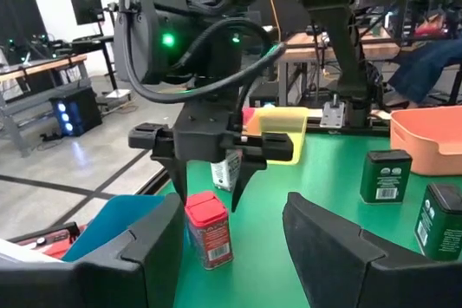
Horizontally in the camera view, the space between the red lid at (x=205, y=209) and the dark lid at (x=390, y=155) lies on which side of the red lid at (x=205, y=209), right or left? Answer in JSON.
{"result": "right"}
After a vertical flip of this frame, where would the dark lid at (x=390, y=155) appear: left or right? Answer in JSON.
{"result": "right"}
Scanning the photo from top to bottom, which of the red lid at (x=205, y=209) or the dark lid at (x=390, y=155) would you reach first? Answer in JSON.
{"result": "the dark lid"}
With y growing downward, would a filter keeping objects whose y is smaller than the y of the red lid at (x=205, y=209) keep the dark lid at (x=390, y=155)? Answer in JSON.
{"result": "yes"}
